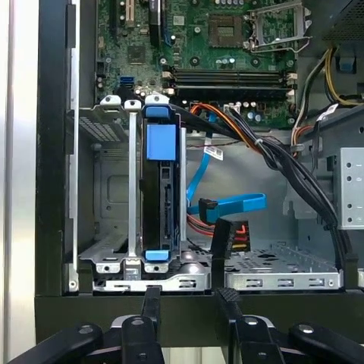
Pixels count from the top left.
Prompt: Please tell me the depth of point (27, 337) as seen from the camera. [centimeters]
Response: roughly 36.2 cm

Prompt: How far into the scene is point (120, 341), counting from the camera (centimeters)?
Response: roughly 10.3 cm

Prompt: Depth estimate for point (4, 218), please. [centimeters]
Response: roughly 36.5 cm

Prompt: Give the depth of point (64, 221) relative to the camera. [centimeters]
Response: roughly 20.2 cm

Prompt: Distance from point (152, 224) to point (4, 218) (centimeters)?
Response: roughly 24.5 cm

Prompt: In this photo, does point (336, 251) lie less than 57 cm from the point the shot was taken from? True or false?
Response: true

